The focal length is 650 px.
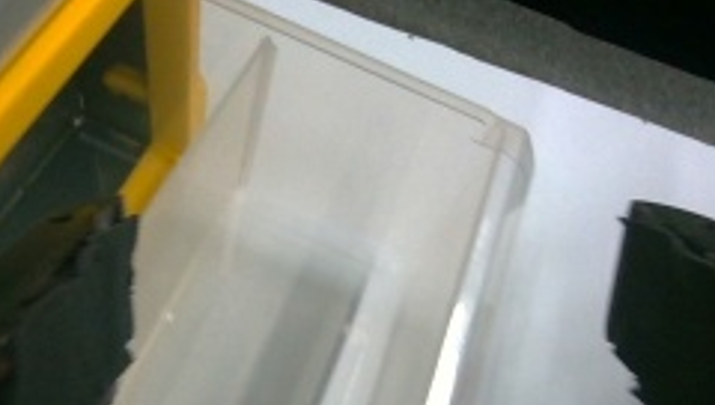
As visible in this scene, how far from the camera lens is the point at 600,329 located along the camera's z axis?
0.267 m

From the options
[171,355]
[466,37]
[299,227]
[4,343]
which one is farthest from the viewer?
[466,37]

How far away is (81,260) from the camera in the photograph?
80mm

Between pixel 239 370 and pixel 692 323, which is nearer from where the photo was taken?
pixel 692 323

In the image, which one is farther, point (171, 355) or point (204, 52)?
point (171, 355)

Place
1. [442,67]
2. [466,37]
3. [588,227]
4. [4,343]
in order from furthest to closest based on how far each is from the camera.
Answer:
[466,37] → [442,67] → [588,227] → [4,343]

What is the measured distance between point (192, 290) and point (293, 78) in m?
0.093

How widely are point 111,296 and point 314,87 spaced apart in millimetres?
112

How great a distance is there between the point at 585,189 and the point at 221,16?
0.197 meters

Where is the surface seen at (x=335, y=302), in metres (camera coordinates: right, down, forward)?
(-0.009, 0.038, 0.247)

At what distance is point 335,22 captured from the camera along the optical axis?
1.094 feet

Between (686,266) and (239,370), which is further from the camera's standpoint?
(239,370)

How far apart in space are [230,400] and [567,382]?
0.127 meters

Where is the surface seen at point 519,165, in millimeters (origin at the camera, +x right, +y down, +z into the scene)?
(42, -10, 172)

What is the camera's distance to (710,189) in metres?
0.325

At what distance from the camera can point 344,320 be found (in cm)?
24.4

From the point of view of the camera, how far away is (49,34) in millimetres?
136

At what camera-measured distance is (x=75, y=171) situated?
22.6cm

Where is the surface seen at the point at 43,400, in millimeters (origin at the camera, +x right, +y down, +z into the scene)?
(-36, 23, 71)

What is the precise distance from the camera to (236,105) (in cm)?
17.3

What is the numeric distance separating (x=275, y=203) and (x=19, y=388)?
18.6 centimetres

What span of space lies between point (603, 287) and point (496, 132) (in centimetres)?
13.4

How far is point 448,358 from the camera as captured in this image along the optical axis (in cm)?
13.5
